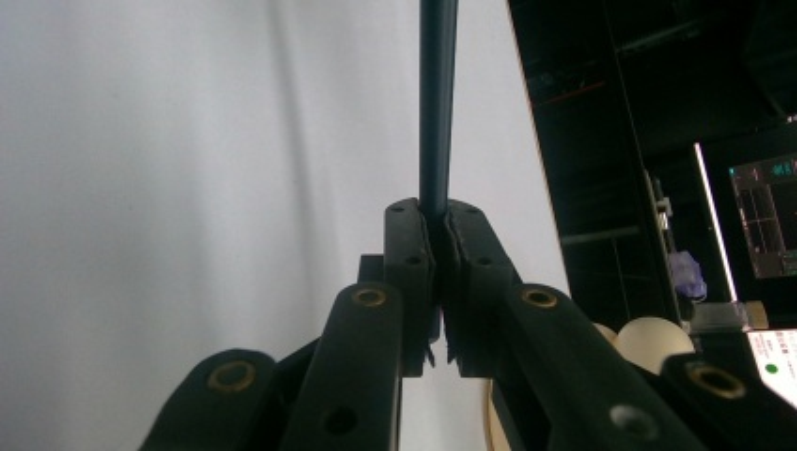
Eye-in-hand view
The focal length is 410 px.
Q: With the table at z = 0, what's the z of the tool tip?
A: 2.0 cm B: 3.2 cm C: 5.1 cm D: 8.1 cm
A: C
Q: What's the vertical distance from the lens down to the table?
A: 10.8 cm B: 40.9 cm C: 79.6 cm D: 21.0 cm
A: A
